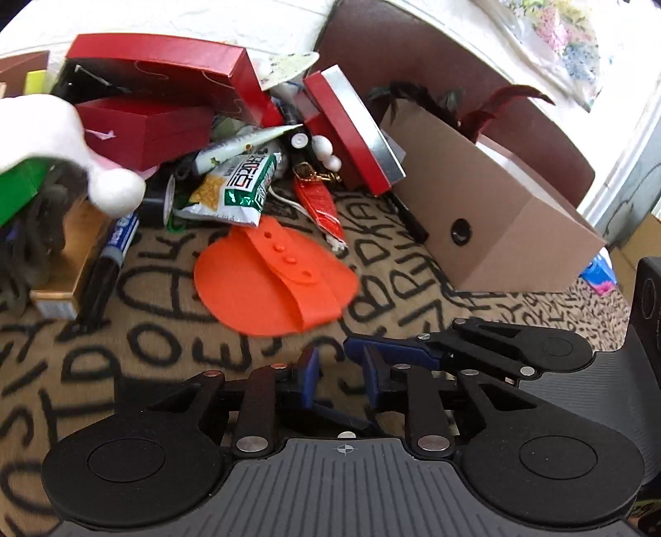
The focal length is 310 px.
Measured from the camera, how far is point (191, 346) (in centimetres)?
14.0

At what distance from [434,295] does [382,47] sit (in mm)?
340

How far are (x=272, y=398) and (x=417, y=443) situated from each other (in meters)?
0.042

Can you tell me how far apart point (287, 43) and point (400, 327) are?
37.1 cm

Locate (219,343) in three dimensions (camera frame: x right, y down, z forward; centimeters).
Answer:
(-6.3, 3.3, 14.9)

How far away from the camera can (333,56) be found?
0.328m

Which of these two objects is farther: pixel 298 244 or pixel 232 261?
pixel 298 244

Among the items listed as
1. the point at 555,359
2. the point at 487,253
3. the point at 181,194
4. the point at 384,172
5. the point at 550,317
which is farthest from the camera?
the point at 550,317

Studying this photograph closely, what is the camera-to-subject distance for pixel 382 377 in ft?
0.353

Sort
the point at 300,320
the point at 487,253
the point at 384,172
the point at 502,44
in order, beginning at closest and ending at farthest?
the point at 300,320 < the point at 487,253 < the point at 384,172 < the point at 502,44

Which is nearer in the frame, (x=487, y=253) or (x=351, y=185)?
(x=487, y=253)

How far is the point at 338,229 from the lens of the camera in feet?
0.850

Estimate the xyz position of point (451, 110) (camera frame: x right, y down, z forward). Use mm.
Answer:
(139, -216, 332)

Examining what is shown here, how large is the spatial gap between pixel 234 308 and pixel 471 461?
0.479 feet

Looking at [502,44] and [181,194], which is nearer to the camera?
[181,194]

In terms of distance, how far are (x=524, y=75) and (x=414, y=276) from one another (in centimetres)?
50.7

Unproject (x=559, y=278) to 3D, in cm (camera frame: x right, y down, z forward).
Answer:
(30.7, -0.2, 35.7)

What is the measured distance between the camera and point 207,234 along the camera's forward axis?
7.97 inches

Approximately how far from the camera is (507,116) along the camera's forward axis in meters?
0.455

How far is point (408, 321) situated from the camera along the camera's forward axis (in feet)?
0.728

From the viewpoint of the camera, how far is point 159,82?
13.6 centimetres

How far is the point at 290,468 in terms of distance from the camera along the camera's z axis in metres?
0.053

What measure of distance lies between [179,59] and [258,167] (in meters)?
0.106
